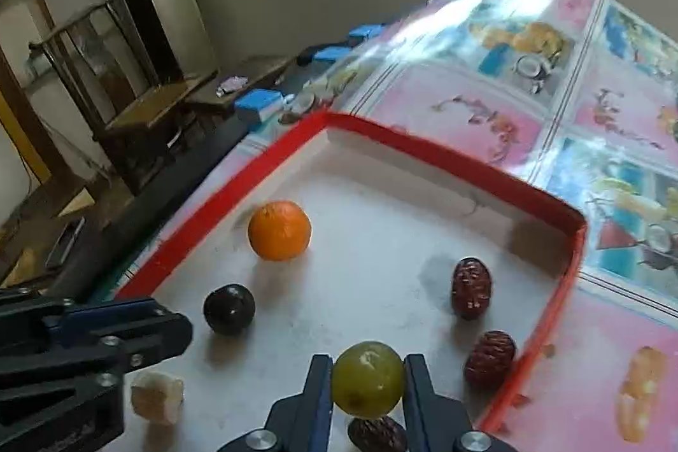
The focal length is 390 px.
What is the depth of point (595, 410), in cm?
15.6
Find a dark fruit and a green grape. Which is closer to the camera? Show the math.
Dark fruit: at (229, 307), depth: about 19.7 cm
Green grape: at (367, 382), depth: about 10.9 cm
Depths: 10.9 < 19.7
Answer: green grape
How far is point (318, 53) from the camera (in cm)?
38.5
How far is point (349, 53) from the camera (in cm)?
35.2
